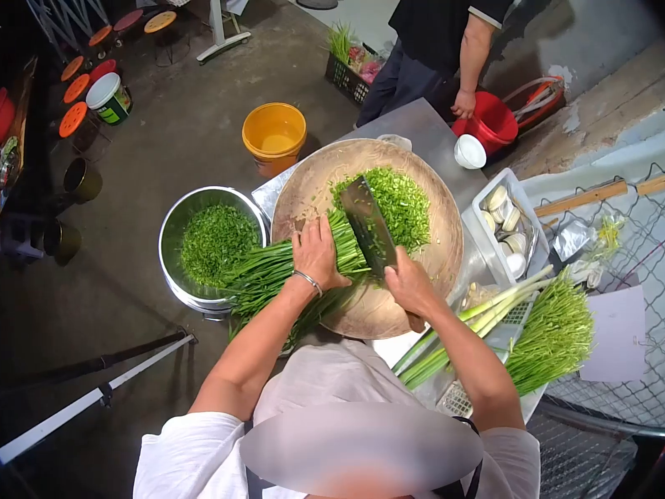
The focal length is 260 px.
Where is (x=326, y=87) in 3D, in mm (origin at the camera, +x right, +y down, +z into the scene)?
(-38, -1131, 1545)

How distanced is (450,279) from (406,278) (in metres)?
0.250

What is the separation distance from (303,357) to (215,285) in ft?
1.979

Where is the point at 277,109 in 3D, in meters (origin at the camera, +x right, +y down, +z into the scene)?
(-0.255, -0.653, 1.061)

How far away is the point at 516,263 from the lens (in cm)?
63.1

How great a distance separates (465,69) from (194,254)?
46.18 inches

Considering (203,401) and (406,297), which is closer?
(203,401)

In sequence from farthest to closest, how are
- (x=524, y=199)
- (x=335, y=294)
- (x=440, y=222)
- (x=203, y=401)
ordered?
(x=524, y=199), (x=440, y=222), (x=335, y=294), (x=203, y=401)

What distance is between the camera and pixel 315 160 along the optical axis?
1.845ft

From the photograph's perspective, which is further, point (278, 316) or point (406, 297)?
point (406, 297)

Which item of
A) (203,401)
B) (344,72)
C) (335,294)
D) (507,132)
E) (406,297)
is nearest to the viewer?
(203,401)

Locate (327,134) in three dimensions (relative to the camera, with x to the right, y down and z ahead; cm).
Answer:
(-3.3, -72.8, 151.1)

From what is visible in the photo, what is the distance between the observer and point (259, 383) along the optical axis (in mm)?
329

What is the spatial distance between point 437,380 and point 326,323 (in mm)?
419

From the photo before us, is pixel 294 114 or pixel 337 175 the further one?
pixel 294 114

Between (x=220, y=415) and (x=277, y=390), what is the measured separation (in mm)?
83

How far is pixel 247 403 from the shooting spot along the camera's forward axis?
0.896 feet

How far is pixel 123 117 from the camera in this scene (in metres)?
1.126

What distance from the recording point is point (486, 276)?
728 mm

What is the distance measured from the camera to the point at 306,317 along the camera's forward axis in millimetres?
511

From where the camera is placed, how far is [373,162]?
0.585m

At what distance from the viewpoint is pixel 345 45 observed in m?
1.240

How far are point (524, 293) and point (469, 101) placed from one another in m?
0.728
